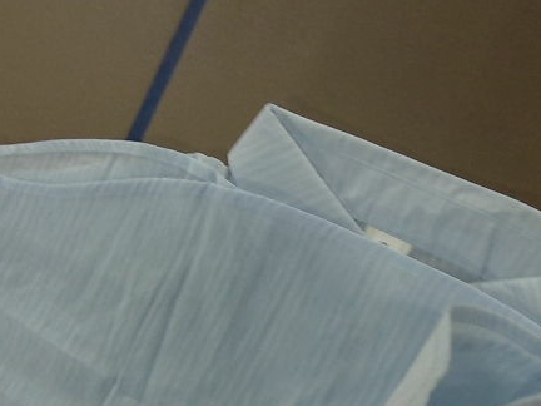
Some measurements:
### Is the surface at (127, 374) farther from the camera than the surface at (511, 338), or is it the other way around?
the surface at (127, 374)

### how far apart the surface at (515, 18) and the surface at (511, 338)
16.0 cm

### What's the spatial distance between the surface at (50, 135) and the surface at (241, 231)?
13.8 cm

